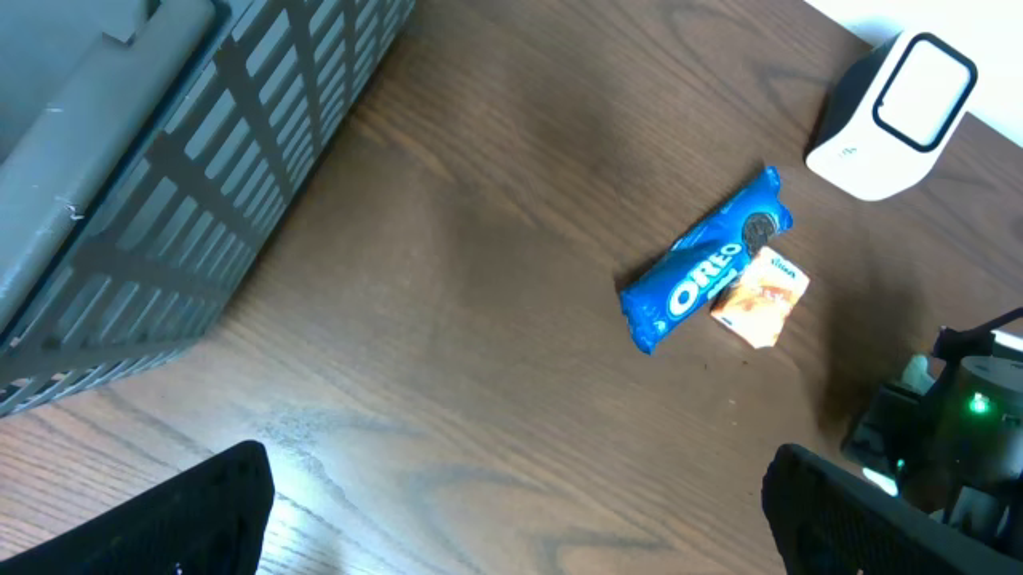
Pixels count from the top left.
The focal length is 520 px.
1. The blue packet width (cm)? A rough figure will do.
5
